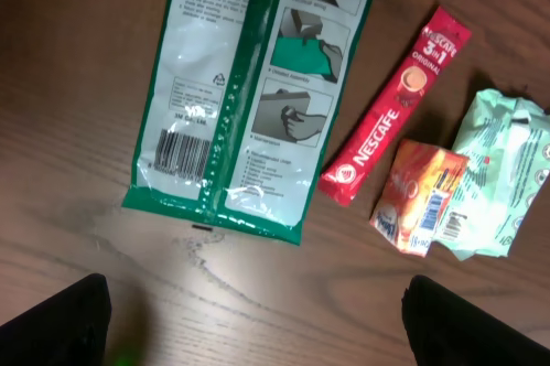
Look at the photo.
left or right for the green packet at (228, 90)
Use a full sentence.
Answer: Relative to my fingers, the green packet at (228, 90) is on my left.
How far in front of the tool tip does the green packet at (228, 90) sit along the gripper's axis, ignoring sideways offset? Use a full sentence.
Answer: Looking down the gripper's axis, the fingertips are behind the green packet at (228, 90) by 17.5 cm.
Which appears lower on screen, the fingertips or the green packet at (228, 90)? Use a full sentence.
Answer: The fingertips are lower in the frame.
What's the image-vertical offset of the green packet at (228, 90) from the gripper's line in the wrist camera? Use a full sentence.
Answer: From the hand camera's perspective, the green packet at (228, 90) is offset from the gripper centerline by 1.1 cm up.
